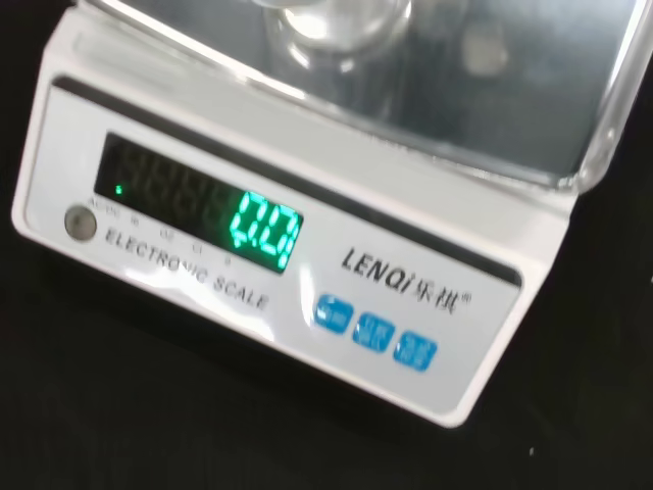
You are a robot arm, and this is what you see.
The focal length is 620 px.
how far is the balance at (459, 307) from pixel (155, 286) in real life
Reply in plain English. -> Between pixel (155, 286) and the balance at (459, 307), the distance is 0.114 m.
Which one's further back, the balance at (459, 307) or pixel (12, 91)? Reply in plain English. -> Of the balance at (459, 307) and pixel (12, 91), the more distant from the viewpoint is pixel (12, 91).
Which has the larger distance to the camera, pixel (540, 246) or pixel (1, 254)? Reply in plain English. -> Ranking pixel (540, 246) and pixel (1, 254) by depth, the farther comes out as pixel (1, 254).
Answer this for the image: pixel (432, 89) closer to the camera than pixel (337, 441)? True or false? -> True
